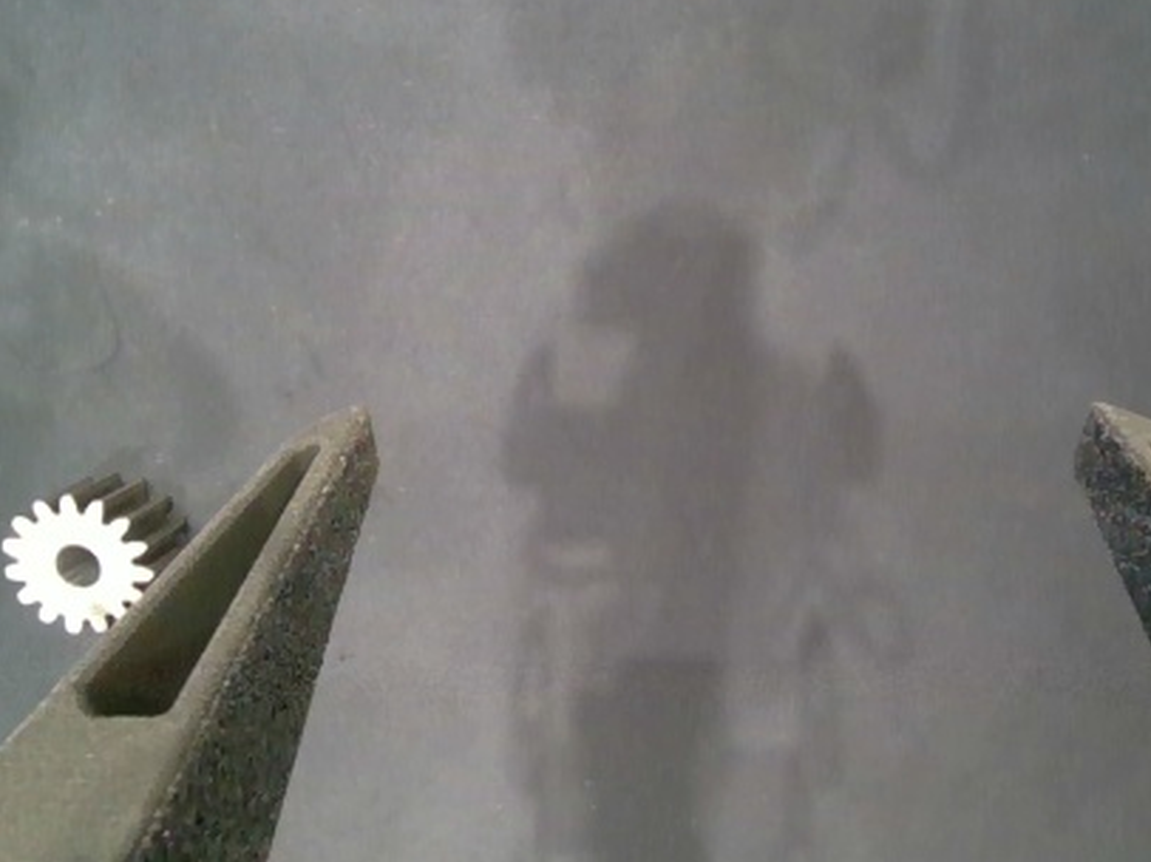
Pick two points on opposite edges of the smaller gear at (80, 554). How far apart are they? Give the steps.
Actual size ≈ 5.5 cm
Endpoints: (31, 604), (147, 488)
Apparent size = √((147 - 31)² + (604 - 488)²) = 164 px
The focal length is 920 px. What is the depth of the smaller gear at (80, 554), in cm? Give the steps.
Depth = focal length · actual size / apparent size = 920 · 5.5 / 164 = 30.9 cm
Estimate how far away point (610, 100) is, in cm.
30.3
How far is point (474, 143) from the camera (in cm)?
30.7
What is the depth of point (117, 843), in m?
0.066
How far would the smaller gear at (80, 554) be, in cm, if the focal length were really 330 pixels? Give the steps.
Depth = focal length · actual size / apparent size = 330 · 5.5 / 164 = 11.1 cm
